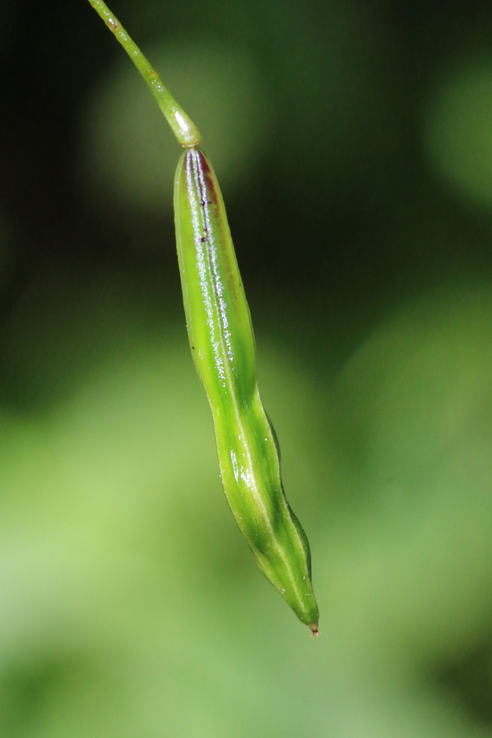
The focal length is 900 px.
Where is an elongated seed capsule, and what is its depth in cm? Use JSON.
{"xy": [237, 383], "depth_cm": 3.9}
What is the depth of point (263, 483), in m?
0.038
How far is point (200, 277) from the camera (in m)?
0.037
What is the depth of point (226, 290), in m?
0.037
